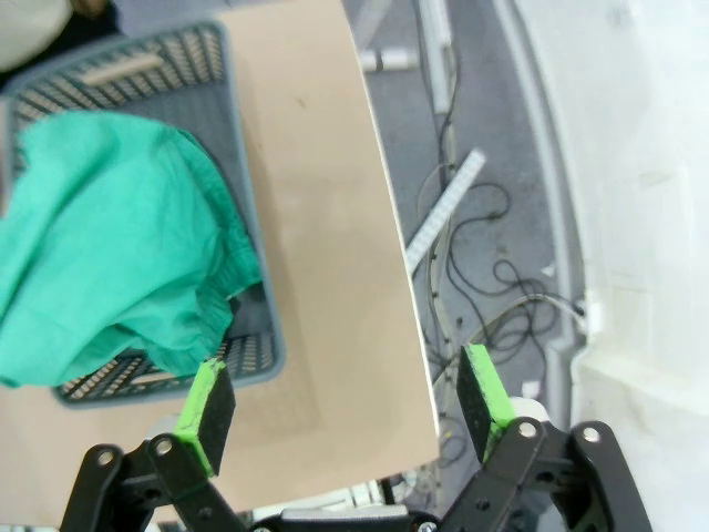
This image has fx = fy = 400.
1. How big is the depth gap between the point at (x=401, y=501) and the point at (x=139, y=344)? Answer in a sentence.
That's about 121.7 cm.
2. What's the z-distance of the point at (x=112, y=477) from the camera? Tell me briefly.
Somewhere near 7.5 cm.
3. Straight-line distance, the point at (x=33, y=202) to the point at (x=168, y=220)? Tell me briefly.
Estimated: 11.1 cm.
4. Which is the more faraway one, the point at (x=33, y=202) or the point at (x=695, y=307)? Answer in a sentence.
The farther one is the point at (x=695, y=307).
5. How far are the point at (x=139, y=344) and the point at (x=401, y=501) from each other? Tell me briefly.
Just about 155.4 cm.
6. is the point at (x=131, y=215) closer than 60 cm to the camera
yes
